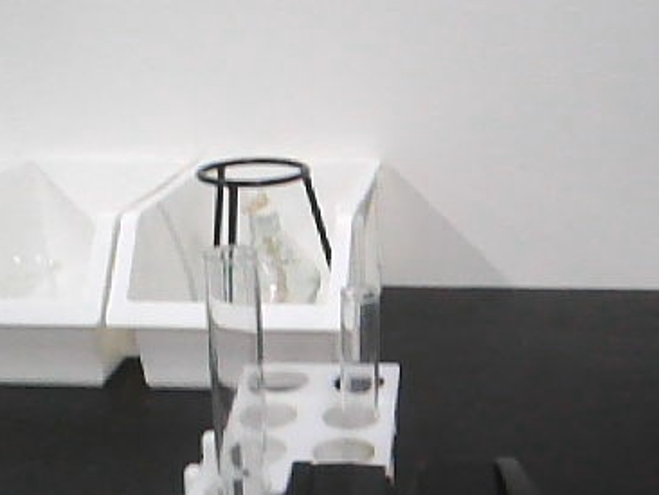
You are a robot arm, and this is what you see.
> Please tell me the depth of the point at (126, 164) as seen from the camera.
30.9 inches
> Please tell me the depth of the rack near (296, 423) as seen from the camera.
13.9 inches
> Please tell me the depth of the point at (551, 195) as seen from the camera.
29.3 inches
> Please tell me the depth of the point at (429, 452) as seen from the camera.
20.2 inches
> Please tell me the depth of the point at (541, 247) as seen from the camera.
29.8 inches
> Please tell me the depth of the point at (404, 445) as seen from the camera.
20.6 inches
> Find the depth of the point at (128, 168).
30.9 inches
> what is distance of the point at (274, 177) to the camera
26.8 inches
